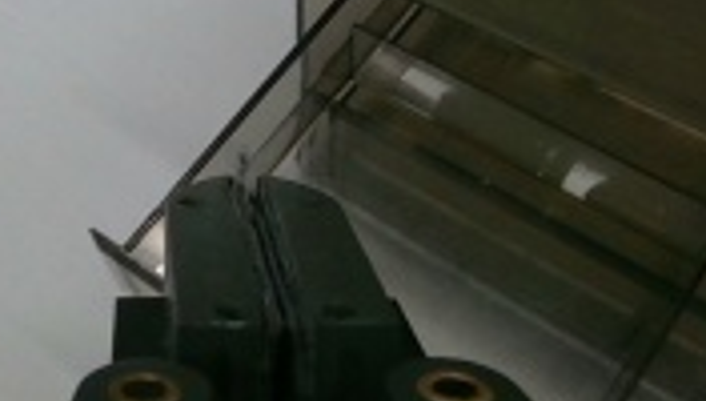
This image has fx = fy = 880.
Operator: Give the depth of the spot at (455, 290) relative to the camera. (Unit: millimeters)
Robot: 205mm
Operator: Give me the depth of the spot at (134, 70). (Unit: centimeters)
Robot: 23.3cm
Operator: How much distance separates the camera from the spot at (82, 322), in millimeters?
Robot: 195mm
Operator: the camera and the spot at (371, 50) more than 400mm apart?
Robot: no
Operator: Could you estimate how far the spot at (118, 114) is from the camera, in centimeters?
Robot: 22.6cm
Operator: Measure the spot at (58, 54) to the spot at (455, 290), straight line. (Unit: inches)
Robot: 4.9in
